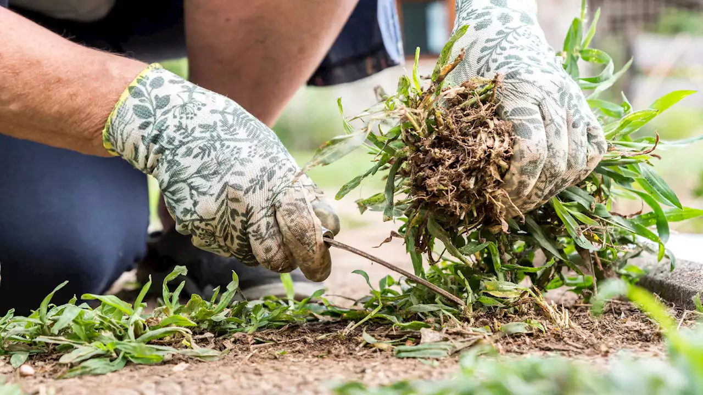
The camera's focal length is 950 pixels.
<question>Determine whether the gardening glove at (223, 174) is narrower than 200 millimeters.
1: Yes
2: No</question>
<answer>1: Yes</answer>
